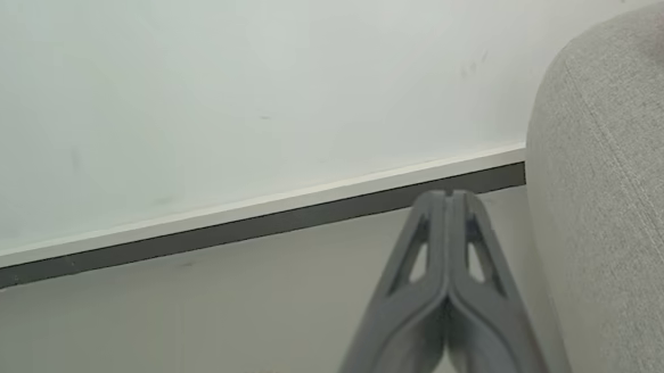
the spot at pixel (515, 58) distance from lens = 68.0 cm.
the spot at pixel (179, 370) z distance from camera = 74.4 cm.
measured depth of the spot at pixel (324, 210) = 86.1 cm.
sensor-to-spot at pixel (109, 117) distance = 80.5 cm.
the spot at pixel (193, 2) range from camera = 69.6 cm.
